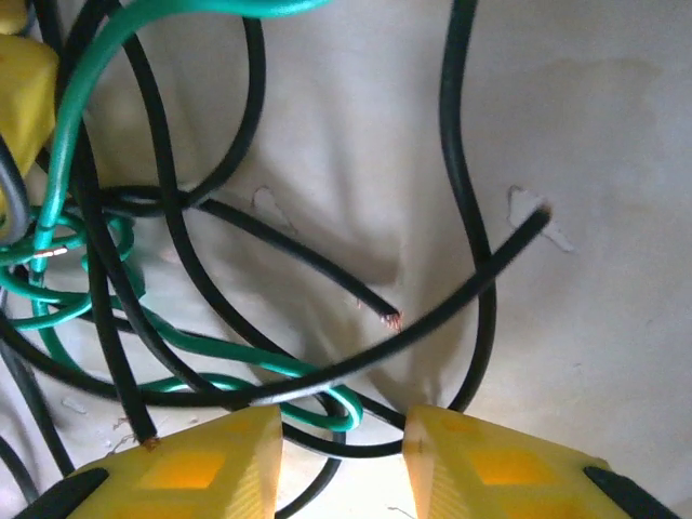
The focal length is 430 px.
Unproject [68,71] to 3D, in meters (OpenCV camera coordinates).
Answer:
(-0.050, -0.034, 0.075)

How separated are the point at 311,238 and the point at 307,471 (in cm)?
6.2

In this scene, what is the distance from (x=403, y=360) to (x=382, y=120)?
5.1cm

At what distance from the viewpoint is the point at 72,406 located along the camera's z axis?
116 mm

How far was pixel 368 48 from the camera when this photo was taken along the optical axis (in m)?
0.078

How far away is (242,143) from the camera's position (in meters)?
0.085

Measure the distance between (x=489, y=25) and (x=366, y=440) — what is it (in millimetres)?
92

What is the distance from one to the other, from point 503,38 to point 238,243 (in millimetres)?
65

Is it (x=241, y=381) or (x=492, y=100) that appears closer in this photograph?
(x=492, y=100)

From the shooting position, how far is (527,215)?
0.081 metres

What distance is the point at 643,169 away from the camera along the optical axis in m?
0.076

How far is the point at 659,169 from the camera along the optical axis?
0.075 m

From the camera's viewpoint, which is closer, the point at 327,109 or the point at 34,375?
the point at 327,109

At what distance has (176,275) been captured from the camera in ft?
0.323

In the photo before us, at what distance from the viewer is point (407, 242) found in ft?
0.286

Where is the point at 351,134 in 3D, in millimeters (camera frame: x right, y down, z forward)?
(1, -25, 83)

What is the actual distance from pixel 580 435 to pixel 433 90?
0.260 feet

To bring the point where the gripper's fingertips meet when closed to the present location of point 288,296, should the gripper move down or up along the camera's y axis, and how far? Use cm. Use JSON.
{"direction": "up", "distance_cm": 2.8}

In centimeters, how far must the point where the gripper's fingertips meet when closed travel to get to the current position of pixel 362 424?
0.9

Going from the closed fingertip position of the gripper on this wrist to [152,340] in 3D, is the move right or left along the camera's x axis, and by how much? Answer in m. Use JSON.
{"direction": "left", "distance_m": 0.039}

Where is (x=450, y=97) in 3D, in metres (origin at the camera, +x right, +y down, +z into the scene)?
(0.019, -0.030, 0.077)

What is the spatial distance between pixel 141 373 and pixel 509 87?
0.105 metres

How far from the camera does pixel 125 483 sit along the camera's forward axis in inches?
2.37

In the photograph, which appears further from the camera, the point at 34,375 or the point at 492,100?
the point at 34,375

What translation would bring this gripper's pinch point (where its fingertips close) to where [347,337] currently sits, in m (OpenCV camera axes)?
(0.000, -0.019, 0.002)
